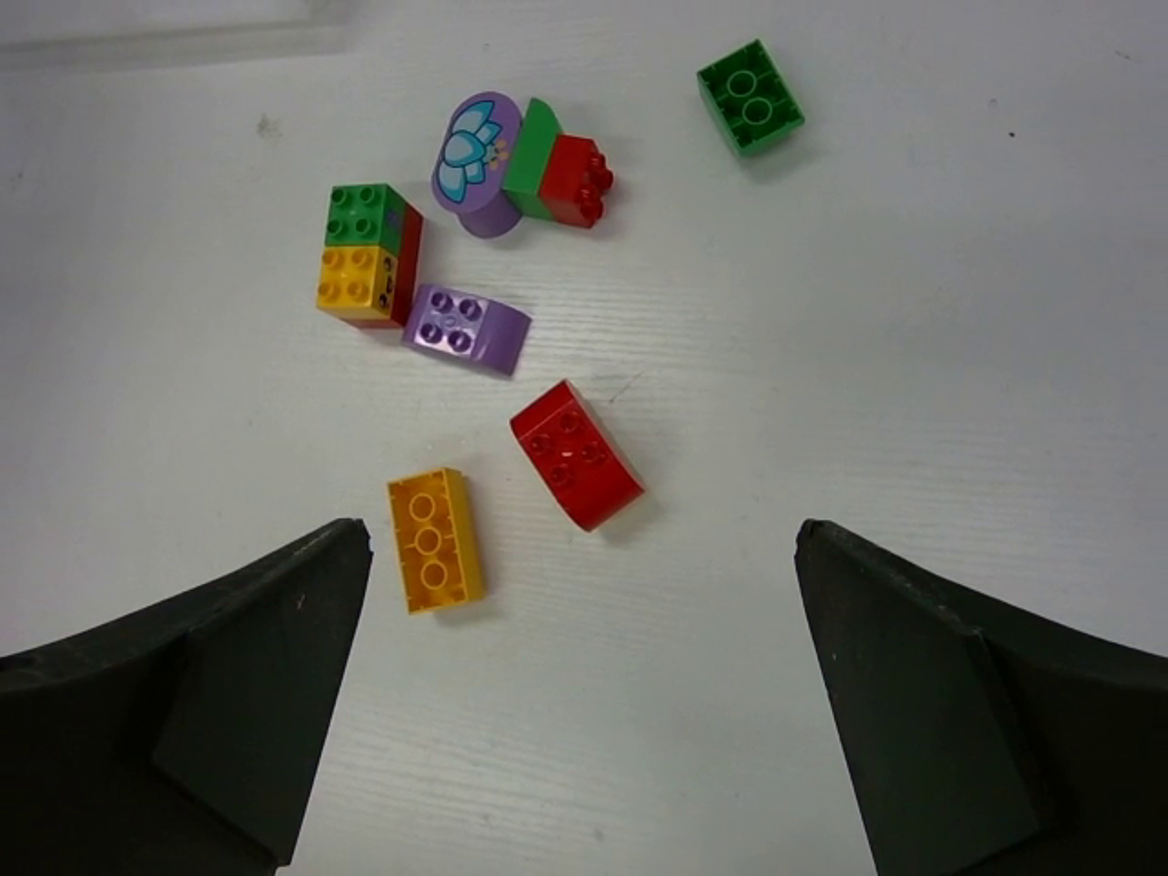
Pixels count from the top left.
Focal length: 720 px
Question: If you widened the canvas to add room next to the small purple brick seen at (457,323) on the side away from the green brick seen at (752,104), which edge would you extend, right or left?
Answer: left

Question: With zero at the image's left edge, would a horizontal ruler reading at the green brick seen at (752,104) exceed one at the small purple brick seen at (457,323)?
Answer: yes

